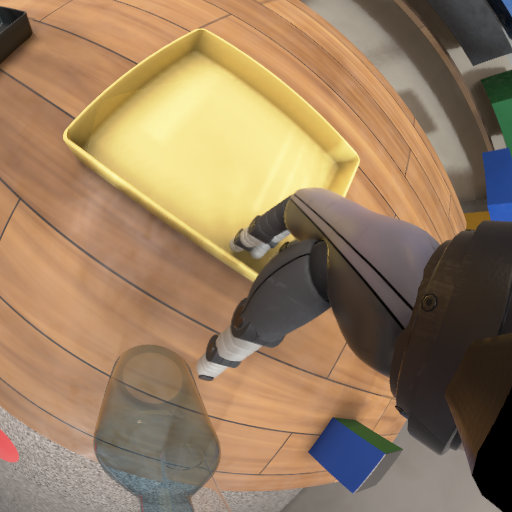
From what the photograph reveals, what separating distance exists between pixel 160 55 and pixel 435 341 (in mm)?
286

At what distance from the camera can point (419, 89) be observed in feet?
3.79

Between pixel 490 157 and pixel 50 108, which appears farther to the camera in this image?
pixel 490 157

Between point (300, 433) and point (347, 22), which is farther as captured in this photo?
point (347, 22)

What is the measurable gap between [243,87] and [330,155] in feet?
0.47

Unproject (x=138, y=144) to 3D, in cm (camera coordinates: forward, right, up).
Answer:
(18.7, -11.6, 11.0)

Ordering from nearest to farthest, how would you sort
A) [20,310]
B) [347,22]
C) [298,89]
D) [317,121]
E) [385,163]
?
[20,310]
[317,121]
[298,89]
[385,163]
[347,22]

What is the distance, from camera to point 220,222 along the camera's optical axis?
22.3 cm

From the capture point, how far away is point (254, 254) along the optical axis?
8.07 inches

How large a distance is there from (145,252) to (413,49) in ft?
6.76

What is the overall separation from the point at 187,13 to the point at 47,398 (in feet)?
1.78

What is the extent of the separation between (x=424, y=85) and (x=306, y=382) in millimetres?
2125

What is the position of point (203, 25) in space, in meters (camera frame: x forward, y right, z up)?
(0.208, -0.077, 0.337)

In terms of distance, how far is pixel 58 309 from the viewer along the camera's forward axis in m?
0.16

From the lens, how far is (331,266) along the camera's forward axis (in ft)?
0.22

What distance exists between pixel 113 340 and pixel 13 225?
16.0 centimetres

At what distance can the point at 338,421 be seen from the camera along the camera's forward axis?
287 mm

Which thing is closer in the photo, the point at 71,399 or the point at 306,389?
the point at 71,399

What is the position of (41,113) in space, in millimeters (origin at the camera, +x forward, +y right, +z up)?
(137, -237, 157)

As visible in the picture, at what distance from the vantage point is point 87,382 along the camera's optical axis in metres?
0.17

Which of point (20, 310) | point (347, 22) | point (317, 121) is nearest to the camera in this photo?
point (20, 310)

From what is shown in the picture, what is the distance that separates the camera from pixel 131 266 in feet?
0.63

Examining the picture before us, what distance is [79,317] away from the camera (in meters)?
0.17
